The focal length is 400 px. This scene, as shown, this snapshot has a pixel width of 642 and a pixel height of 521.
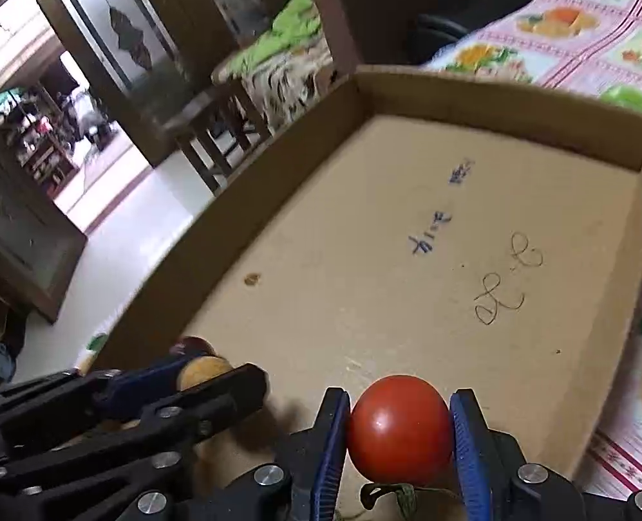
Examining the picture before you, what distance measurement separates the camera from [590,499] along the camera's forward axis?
0.192ft

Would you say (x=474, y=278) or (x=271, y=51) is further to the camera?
(x=271, y=51)

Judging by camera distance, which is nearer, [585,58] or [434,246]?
[434,246]

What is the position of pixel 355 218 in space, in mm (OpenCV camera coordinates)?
(19, -23, 219)

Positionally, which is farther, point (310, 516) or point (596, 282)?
point (596, 282)

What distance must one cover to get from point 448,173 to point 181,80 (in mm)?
3059

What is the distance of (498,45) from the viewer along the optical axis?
298mm

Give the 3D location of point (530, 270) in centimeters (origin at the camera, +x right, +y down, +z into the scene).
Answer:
(9.1, 0.3, 15.6)

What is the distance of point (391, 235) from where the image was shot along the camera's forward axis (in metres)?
0.20

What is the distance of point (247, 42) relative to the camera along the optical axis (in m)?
2.84

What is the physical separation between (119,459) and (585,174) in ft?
0.77

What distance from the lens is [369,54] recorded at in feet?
3.96

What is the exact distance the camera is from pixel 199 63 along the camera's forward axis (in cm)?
270.8

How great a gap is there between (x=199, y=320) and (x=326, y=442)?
5.94 inches

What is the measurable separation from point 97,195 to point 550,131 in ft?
12.55

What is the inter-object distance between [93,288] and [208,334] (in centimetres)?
237.9

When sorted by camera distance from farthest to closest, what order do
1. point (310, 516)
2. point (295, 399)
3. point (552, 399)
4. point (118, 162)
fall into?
1. point (118, 162)
2. point (295, 399)
3. point (552, 399)
4. point (310, 516)

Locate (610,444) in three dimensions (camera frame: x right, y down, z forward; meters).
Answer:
(0.101, 0.065, 0.102)

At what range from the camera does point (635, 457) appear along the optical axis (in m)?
0.09

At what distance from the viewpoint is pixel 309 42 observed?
1.83m

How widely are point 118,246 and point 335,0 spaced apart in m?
1.94

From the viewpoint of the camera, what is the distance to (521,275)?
0.16 m

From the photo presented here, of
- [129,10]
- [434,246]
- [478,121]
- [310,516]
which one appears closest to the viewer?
[310,516]
